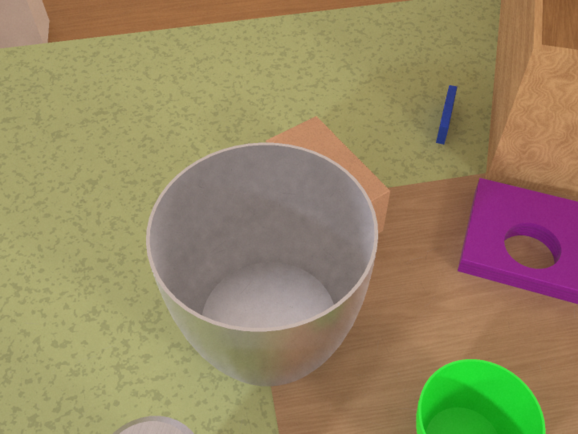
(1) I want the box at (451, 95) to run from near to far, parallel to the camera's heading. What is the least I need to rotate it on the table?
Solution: ~18°.
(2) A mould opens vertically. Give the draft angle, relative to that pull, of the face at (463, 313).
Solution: ~90°.
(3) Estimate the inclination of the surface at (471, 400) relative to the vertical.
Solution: ~20°.
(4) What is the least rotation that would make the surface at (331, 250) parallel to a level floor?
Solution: ~78°.
